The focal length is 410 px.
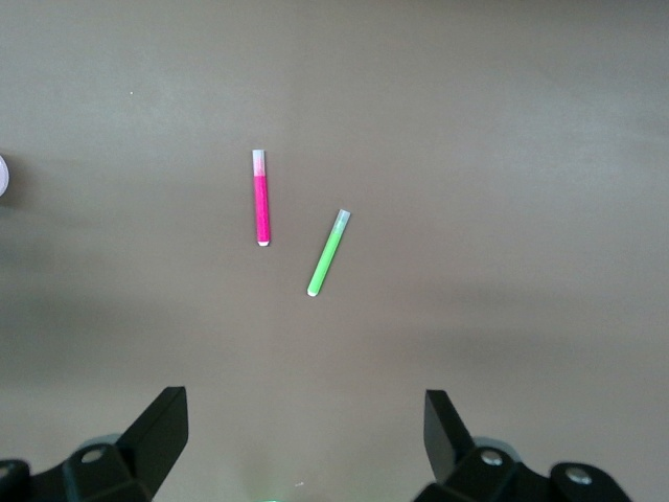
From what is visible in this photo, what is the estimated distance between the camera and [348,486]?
0.650 metres

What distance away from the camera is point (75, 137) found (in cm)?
55.2

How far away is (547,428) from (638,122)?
1.563ft

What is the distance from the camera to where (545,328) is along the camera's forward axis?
2.004 feet

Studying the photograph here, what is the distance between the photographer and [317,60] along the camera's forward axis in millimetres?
541

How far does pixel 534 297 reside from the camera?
1.975 ft

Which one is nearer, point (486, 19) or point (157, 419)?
point (157, 419)

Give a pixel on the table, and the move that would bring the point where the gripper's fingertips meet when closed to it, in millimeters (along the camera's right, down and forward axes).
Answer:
(304, 419), offset (-40, 201, 464)

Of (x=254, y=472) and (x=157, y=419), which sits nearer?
(x=157, y=419)

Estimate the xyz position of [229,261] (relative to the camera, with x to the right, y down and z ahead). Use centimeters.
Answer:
(-15.6, 1.4, 58.5)

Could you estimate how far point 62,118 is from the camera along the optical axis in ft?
1.796

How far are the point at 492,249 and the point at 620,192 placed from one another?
0.199m

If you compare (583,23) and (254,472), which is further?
(254,472)

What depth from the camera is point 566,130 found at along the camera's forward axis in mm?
562

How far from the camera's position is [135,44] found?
1.750 feet

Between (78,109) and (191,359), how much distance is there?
0.385 metres

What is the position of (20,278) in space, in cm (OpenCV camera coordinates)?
(-46.0, 3.8, 58.1)

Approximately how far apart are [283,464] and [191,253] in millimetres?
364
